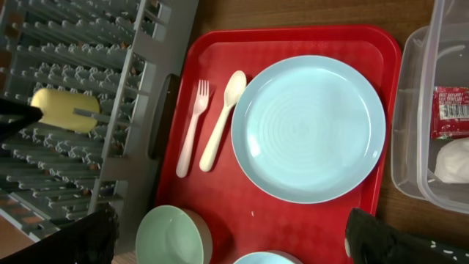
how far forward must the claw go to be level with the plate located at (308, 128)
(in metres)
Roughly 0.205 metres
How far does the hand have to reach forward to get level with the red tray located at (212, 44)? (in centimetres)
Roughly 34.6 centimetres
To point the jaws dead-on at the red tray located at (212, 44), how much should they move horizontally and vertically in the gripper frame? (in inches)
1.4 inches to the left, 1.5 inches up
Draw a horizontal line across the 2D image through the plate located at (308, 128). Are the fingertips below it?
Yes
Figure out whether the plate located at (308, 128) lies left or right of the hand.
Right
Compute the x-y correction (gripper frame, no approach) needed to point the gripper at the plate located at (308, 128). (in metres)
0.095 metres to the right, 0.051 metres down
